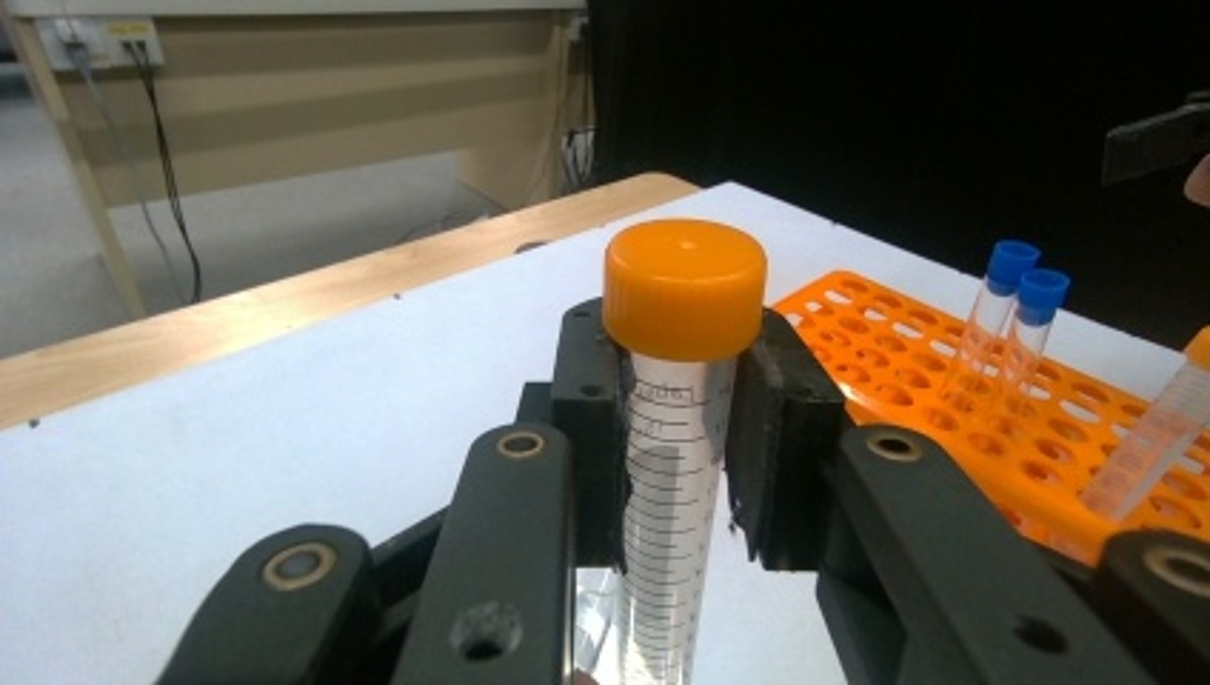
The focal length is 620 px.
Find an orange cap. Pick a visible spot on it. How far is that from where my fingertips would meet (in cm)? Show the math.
Where the fingertips would meet: at (660, 377), depth ≈ 11.2 cm
Orange cap: at (683, 303), depth ≈ 8.5 cm
Ahead = object depth − fingertip depth = 8.5 − 11.2 = -2.7 cm
Right of the fingertips ≈ 0.0 cm
Down from the fingertips ≈ -1.2 cm
Distance = √(ahead² + right² + down²) = √((-2.7)² + 0.0² + (-1.2)²) = 3.0 cm
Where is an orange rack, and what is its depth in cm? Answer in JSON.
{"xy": [880, 338], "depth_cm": 34.6}
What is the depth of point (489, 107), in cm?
170.2
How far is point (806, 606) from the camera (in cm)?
25.7
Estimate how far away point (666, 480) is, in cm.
10.0
